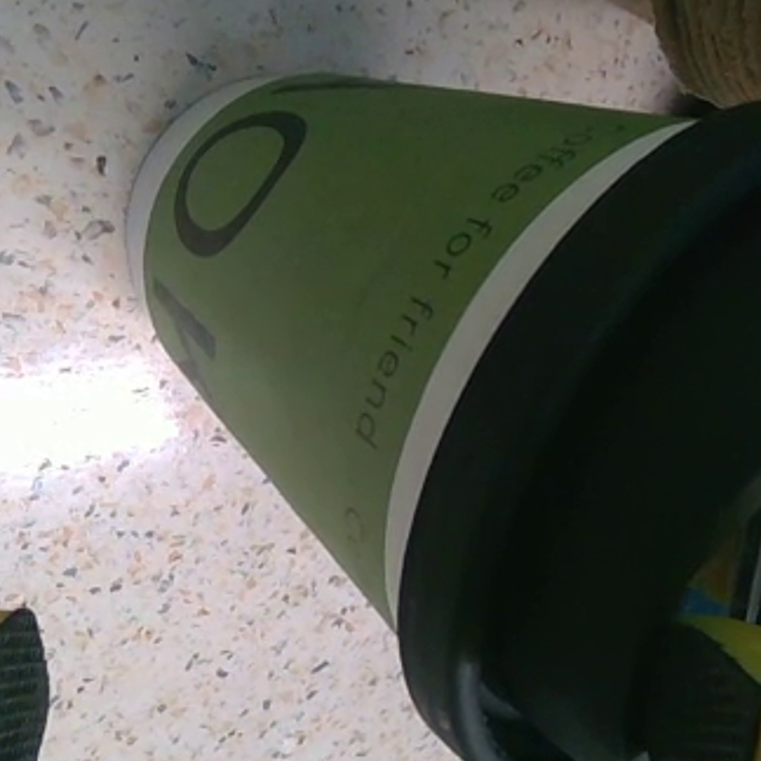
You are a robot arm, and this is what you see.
**Question:** From the fingertips, how far forward (along the gripper axis) is the cup seen at (353, 301)? Reply in plain English.
**Answer:** Close to 2.8 centimetres.

**Question:** how to center the jaws on the cup seen at (353, 301)? left or right, up or down, how much
Reply in plain English.
**Answer:** 0.1 centimetres right and 2.7 centimetres up to line up with the cup seen at (353, 301).

